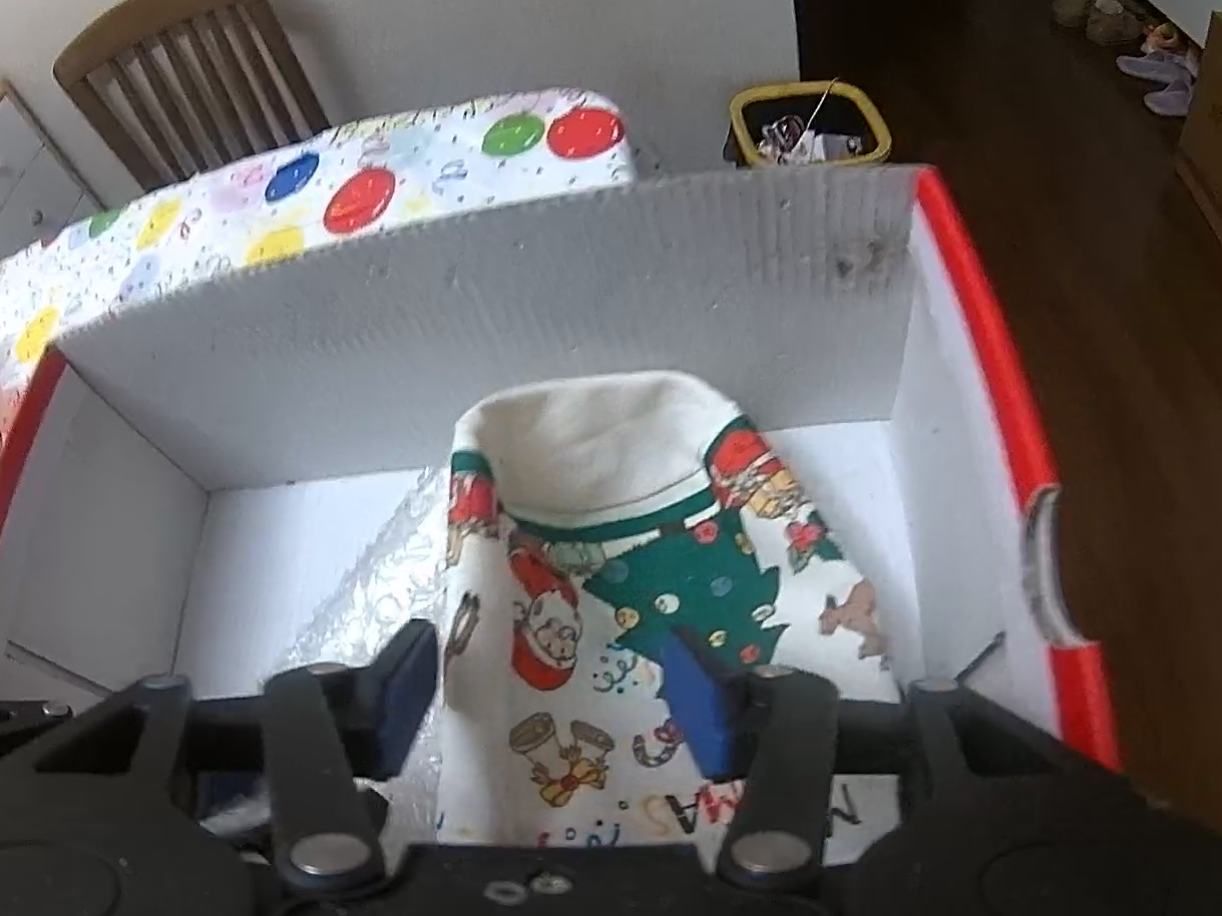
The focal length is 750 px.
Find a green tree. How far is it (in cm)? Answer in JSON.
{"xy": [641, 584], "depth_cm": 21.4}
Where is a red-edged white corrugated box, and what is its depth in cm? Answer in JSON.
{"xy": [470, 304], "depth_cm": 19.4}
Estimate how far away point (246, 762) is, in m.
0.09
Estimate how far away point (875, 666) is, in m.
0.16
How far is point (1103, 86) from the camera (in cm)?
125.1
